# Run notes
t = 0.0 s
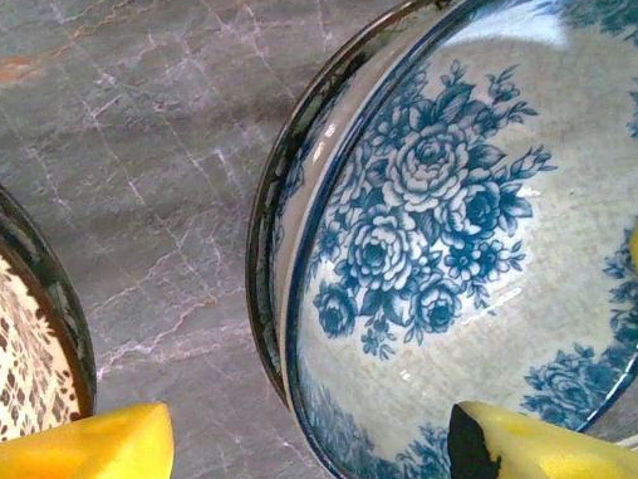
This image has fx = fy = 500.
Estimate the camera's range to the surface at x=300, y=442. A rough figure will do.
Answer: 18 cm
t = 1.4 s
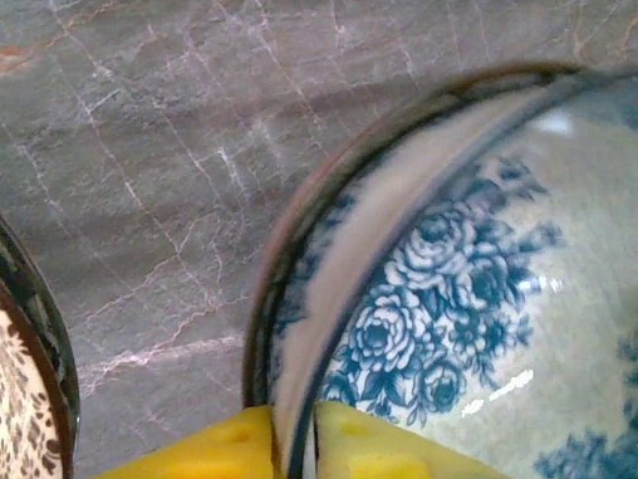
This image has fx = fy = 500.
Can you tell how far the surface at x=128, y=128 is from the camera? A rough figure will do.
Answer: 13 cm
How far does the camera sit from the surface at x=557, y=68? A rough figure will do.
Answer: 17 cm
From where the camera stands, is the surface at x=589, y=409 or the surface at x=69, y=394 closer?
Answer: The surface at x=69, y=394
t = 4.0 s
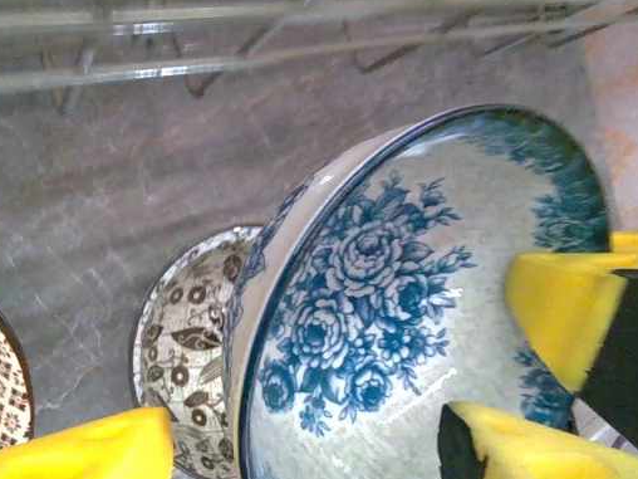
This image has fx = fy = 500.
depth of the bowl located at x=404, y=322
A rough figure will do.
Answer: 16 cm
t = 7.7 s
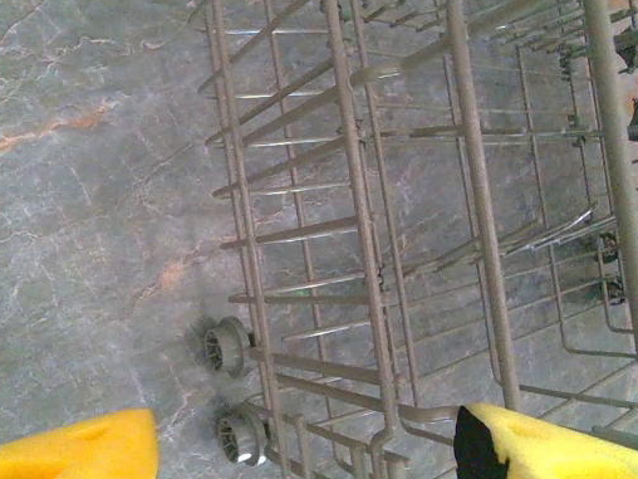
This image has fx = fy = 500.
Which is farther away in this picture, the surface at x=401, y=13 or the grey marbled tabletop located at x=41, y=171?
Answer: The surface at x=401, y=13
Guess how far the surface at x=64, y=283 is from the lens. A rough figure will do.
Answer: 26 cm
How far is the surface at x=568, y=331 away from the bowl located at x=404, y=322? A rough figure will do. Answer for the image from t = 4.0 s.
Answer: 5 cm
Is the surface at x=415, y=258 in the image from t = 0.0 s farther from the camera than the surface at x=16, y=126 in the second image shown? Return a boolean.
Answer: True
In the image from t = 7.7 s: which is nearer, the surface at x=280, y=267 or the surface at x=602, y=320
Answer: The surface at x=280, y=267
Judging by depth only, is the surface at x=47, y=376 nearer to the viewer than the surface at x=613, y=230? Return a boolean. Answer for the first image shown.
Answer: True
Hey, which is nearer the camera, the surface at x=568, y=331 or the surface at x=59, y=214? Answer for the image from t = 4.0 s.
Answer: The surface at x=568, y=331
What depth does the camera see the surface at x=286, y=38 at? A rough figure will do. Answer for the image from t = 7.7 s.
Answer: 36 cm
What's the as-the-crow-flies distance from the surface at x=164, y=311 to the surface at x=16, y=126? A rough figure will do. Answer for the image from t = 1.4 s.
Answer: 6 cm
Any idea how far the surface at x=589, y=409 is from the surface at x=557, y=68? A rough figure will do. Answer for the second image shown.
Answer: 11 cm
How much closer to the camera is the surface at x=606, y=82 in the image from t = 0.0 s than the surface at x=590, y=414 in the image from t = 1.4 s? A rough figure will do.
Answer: 2 cm
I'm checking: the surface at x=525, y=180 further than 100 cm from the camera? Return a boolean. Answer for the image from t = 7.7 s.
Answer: False
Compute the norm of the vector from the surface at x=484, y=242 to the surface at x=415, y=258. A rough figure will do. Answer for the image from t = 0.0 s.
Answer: 2 cm
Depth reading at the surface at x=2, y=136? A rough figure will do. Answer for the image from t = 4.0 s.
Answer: 22 cm
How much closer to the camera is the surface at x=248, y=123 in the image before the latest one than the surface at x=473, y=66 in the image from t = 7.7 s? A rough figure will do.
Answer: 19 cm
